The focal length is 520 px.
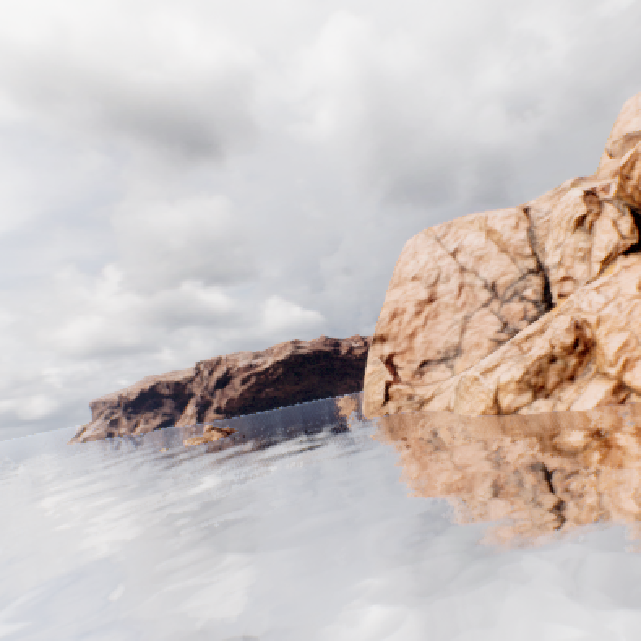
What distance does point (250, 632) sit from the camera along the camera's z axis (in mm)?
17120

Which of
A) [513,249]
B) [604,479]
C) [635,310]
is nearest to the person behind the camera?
[604,479]

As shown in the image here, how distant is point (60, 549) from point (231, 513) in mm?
10713

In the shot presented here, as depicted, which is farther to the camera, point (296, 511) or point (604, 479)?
point (296, 511)

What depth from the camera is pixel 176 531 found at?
105 feet

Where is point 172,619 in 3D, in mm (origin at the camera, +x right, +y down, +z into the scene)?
(-5317, 10994, 19573)

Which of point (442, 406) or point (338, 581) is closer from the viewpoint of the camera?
point (338, 581)

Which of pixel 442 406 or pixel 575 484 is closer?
pixel 575 484

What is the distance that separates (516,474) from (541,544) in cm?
997

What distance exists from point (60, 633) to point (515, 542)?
1759 cm

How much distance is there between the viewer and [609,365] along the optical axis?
44162mm

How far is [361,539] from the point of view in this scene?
23.3 meters

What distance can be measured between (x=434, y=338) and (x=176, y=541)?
2139 inches

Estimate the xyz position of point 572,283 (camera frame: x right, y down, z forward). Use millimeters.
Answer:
(29155, -4214, 57470)

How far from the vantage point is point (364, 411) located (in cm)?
7319

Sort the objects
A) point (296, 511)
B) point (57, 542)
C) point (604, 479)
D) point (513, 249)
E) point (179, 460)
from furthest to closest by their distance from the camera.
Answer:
point (513, 249)
point (179, 460)
point (57, 542)
point (296, 511)
point (604, 479)

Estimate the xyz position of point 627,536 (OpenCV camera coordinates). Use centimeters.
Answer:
(1091, 768, 1743)

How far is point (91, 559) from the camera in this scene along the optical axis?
98.7 feet

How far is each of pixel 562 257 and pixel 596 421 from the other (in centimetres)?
2817

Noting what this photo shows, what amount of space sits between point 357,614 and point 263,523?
545 inches

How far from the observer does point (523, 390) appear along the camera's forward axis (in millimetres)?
47915

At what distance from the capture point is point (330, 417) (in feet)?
262

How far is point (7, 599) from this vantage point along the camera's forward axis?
85.7 ft
